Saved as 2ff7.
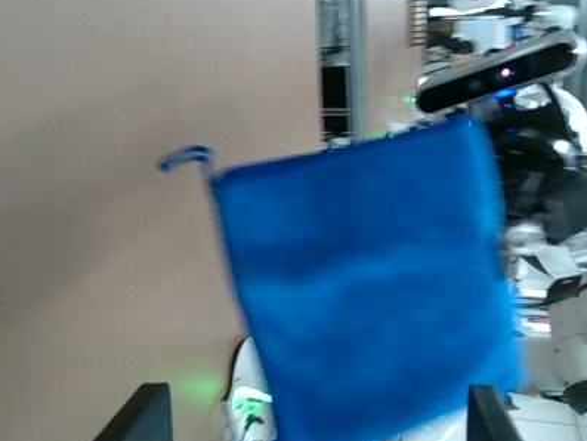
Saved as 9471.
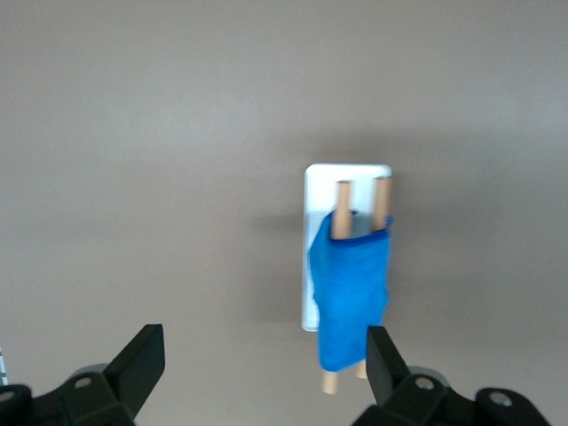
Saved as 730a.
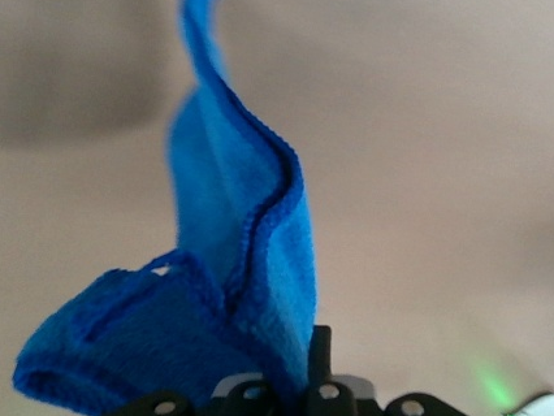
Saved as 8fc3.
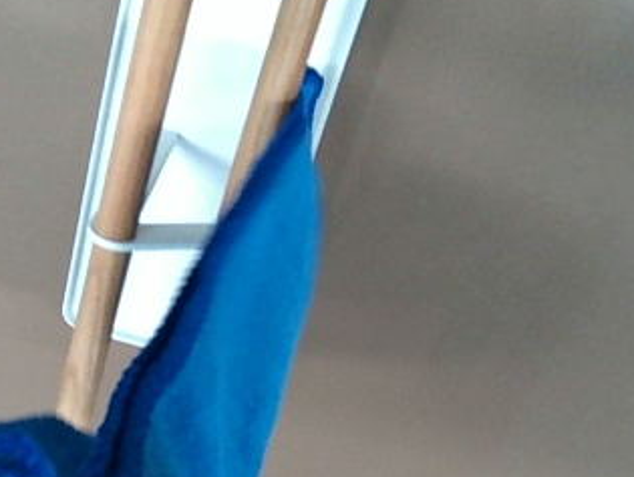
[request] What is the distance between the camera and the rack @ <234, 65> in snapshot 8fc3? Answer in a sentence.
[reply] From the lens, the rack @ <234, 65> in snapshot 8fc3 is about 14.9 in away.
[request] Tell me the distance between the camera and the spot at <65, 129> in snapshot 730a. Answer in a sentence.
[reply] Looking through the camera, the spot at <65, 129> in snapshot 730a is about 15.9 in away.
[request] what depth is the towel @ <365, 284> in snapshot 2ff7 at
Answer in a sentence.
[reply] Relative to the camera, the towel @ <365, 284> in snapshot 2ff7 sits at a depth of 9.6 in.
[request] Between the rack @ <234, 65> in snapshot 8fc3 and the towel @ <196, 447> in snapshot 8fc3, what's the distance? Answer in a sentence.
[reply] A string stretched from the rack @ <234, 65> in snapshot 8fc3 to the towel @ <196, 447> in snapshot 8fc3 would measure 9.2 in.
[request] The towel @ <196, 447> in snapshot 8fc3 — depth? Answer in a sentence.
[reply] The z-distance from the camera to the towel @ <196, 447> in snapshot 8fc3 is 7.4 in.
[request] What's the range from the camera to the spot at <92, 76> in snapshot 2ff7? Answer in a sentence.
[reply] The distance between the camera and the spot at <92, 76> in snapshot 2ff7 comes out to 26.7 in.
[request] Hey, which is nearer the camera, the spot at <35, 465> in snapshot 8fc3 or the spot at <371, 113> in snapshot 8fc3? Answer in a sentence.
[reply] In the depth comparison of the spot at <35, 465> in snapshot 8fc3 and the spot at <371, 113> in snapshot 8fc3, the closer one is the spot at <35, 465> in snapshot 8fc3.
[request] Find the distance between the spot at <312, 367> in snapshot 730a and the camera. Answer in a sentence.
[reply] From where the picture was taken, the spot at <312, 367> in snapshot 730a is about 5.3 in away.
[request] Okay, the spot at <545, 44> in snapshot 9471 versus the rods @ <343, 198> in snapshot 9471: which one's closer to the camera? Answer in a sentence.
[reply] Checking the spot at <545, 44> in snapshot 9471 against the rods @ <343, 198> in snapshot 9471, the one with less depth is the rods @ <343, 198> in snapshot 9471.
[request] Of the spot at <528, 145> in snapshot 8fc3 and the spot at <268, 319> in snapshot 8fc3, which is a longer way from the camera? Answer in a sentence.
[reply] Comparing the spot at <528, 145> in snapshot 8fc3 with the spot at <268, 319> in snapshot 8fc3, the object at greater depth is the spot at <528, 145> in snapshot 8fc3.
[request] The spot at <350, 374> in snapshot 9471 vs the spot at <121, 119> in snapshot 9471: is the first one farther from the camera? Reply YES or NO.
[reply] YES
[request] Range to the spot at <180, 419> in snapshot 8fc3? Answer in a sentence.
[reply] From the lens, the spot at <180, 419> in snapshot 8fc3 is about 7.2 in away.
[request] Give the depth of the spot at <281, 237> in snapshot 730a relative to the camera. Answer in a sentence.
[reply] In camera coordinates, the spot at <281, 237> in snapshot 730a has a depth of 6.1 in.
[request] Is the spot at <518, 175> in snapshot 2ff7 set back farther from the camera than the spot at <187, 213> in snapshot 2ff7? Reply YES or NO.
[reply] NO
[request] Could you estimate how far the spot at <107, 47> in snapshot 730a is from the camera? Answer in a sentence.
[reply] The depth of the spot at <107, 47> in snapshot 730a is 14.9 in.
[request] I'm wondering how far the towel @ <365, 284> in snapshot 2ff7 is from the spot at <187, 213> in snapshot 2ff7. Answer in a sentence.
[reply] The Euclidean distance from the spot at <187, 213> in snapshot 2ff7 to the towel @ <365, 284> in snapshot 2ff7 measures 27.2 in.
